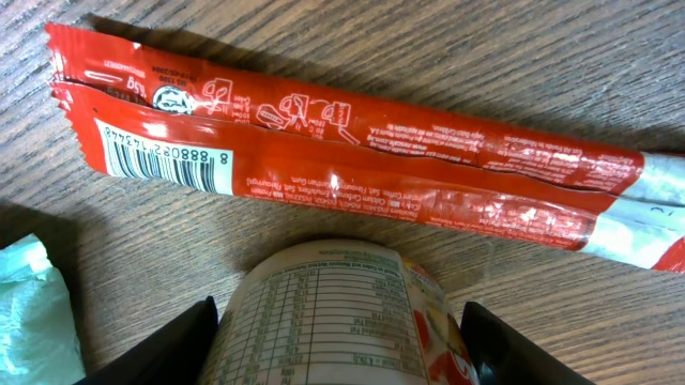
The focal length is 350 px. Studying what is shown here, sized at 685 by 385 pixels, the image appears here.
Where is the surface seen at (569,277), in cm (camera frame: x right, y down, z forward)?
(6.8, 2.6, 10.2)

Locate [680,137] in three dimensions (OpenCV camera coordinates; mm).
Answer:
(81, -13, 82)

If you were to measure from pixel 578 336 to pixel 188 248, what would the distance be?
0.420 feet

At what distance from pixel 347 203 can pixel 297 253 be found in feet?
0.067

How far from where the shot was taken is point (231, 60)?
7.7cm

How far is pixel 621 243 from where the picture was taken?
0.267 feet

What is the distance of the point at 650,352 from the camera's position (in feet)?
0.380

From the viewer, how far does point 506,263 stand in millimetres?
101

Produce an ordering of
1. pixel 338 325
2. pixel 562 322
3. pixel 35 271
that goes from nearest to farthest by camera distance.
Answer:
1. pixel 338 325
2. pixel 35 271
3. pixel 562 322

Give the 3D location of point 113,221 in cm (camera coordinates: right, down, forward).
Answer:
(-6.5, 0.9, 9.9)

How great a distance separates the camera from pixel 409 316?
73mm

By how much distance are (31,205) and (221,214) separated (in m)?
0.054

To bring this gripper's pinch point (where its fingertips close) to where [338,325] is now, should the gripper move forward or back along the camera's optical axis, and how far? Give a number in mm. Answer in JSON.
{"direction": "back", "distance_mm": 28}

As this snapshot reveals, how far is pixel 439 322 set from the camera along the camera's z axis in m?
0.077

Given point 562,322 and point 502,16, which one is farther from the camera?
point 562,322

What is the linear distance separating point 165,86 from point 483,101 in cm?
6.9

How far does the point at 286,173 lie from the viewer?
3.03 inches

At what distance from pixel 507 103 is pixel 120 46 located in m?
0.085

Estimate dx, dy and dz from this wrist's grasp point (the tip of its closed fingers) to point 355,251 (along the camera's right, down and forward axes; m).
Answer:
(0.004, -0.020, -0.007)

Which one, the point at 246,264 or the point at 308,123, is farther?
the point at 246,264

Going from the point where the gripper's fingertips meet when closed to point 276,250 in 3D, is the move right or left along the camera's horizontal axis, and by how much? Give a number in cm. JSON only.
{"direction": "left", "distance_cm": 1.8}

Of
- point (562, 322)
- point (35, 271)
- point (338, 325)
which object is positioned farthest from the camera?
point (562, 322)

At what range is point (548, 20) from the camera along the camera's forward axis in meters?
0.072

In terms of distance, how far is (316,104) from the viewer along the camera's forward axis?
0.069 metres

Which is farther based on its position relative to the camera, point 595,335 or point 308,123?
point 595,335

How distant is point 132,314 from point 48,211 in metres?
0.043

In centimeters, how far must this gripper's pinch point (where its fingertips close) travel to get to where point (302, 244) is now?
2.3
